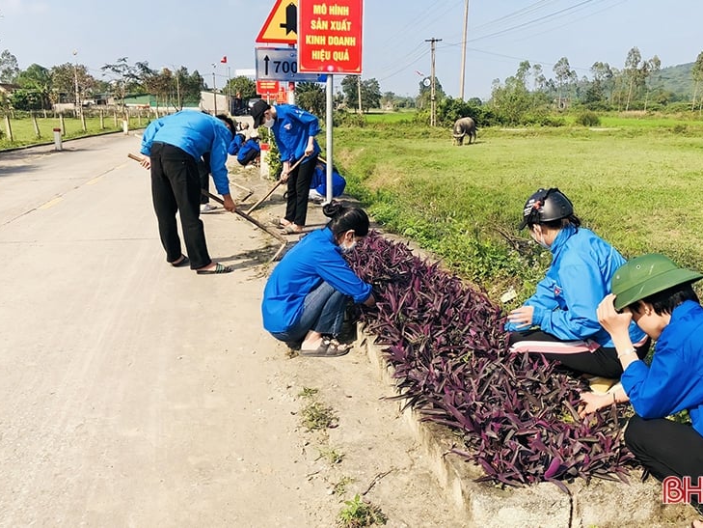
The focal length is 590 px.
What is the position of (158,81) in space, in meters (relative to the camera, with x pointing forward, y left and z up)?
(49.50, 16.19, 15.30)

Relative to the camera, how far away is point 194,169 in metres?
5.59

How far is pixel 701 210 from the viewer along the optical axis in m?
8.80

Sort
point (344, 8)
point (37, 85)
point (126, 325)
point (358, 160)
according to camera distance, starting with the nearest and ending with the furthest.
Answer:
point (126, 325) → point (344, 8) → point (358, 160) → point (37, 85)

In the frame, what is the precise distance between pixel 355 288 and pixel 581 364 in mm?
1410

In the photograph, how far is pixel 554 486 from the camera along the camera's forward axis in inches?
90.4

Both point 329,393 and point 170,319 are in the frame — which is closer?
point 329,393

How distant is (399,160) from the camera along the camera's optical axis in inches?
670

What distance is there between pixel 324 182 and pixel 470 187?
3713 millimetres

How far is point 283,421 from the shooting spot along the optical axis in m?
3.20

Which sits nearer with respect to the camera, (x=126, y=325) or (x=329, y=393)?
(x=329, y=393)

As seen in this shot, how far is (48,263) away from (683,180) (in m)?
12.2

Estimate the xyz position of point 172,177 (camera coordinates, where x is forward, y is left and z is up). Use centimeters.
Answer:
(548, 167, 81)

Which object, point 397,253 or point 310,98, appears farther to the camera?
point 310,98

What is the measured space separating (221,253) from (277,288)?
285 cm

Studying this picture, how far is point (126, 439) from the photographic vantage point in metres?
2.98

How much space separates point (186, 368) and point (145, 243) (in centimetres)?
343

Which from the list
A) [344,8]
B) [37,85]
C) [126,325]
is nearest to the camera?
[126,325]

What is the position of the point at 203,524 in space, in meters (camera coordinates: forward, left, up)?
(2.41, 0.60, -1.06)

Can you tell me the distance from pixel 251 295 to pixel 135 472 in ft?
8.42

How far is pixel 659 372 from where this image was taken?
84.0 inches

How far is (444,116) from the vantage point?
3888 centimetres

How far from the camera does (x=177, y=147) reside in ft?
17.8
